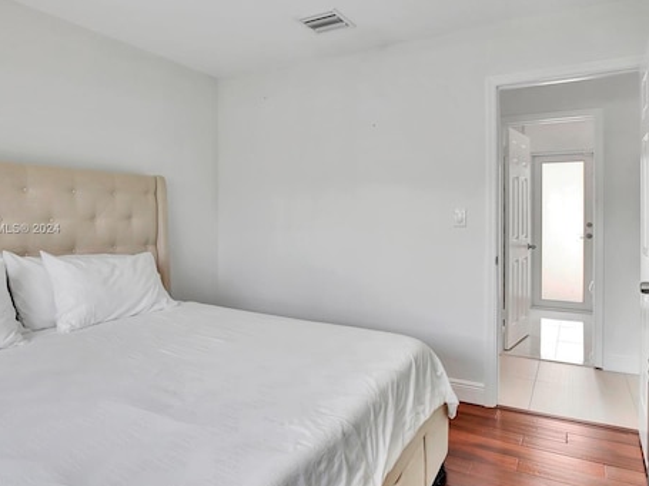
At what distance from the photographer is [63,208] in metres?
2.52

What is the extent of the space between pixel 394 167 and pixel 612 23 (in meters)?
1.47

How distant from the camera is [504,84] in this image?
2670 mm

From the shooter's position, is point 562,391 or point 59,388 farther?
point 562,391

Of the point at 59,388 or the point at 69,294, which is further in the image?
the point at 69,294

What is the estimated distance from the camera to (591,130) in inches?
209

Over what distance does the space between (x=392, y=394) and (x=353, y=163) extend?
6.44 ft

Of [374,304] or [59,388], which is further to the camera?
[374,304]

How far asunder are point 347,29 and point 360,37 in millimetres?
158

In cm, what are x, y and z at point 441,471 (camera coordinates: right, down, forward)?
(55, 107, 208)

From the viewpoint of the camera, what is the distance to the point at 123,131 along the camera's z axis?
2.96 metres

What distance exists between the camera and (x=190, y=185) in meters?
3.52

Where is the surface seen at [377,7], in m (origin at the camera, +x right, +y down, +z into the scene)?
(0.30, -1.34, 2.43)

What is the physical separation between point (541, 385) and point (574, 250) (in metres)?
3.17

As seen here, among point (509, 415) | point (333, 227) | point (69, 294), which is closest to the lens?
point (69, 294)

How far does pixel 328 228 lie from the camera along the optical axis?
331 cm

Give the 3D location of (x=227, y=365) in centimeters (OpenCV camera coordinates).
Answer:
(-37, 47, 170)

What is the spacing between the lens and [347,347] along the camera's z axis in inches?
74.7

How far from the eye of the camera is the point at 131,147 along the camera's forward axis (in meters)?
3.02

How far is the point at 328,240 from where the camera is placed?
3323mm

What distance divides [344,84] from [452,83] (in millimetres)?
792

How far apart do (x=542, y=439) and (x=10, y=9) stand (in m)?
3.73

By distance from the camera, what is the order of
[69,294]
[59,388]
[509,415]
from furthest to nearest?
[509,415], [69,294], [59,388]
